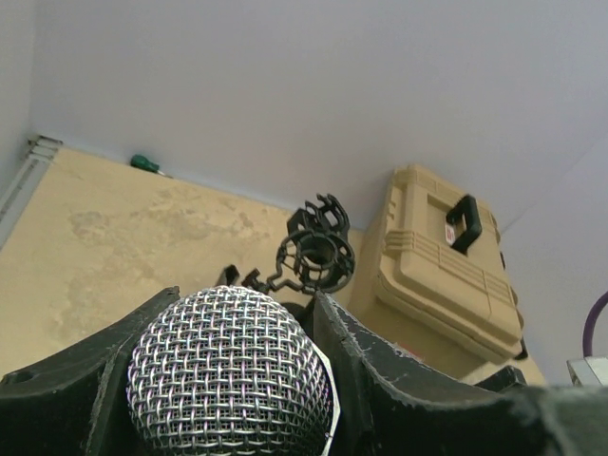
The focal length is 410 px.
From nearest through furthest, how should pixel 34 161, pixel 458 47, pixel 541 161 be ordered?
pixel 34 161 → pixel 458 47 → pixel 541 161

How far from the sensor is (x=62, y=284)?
569 mm

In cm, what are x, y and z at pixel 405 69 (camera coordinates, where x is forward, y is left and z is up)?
(81.5, -19.5, 30.9)

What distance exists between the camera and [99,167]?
0.79 meters

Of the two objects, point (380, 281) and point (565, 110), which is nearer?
point (380, 281)

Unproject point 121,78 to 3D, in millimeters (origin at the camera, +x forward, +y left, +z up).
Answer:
(741, 345, 282)

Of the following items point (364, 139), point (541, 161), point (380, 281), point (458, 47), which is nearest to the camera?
point (380, 281)

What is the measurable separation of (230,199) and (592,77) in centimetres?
79.9

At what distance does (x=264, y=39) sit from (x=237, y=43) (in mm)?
49

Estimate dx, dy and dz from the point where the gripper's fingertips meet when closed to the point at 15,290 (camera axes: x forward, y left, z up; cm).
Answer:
(38.2, 37.9, -6.1)

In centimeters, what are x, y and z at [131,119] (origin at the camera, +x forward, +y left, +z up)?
(79.8, 34.9, 22.0)

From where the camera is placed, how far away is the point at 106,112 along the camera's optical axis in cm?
78.2

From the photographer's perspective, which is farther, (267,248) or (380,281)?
(267,248)

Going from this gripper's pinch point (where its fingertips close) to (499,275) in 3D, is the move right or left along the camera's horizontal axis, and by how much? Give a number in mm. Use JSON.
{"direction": "right", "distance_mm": 352}

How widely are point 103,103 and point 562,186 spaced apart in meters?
1.08

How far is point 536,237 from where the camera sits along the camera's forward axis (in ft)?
3.58

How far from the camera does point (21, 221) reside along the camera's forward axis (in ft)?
2.00

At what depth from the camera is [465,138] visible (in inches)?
37.29

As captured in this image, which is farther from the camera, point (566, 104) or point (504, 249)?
point (504, 249)

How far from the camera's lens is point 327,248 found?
52.6 cm

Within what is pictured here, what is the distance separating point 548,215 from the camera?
1076mm

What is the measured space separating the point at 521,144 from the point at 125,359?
3.507 ft

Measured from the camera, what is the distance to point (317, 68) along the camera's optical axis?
78.8cm

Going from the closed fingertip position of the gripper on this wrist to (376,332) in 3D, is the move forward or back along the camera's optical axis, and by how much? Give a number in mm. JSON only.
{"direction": "forward", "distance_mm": 542}

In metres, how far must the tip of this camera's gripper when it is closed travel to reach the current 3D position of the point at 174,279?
0.56

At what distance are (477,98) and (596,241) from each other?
0.42m

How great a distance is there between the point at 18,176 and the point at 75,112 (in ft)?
0.55
